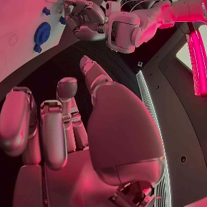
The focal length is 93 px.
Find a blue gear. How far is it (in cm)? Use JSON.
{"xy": [42, 34], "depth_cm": 22.1}
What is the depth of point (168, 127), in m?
1.227
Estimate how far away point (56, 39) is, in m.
0.354
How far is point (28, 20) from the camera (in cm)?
15.8
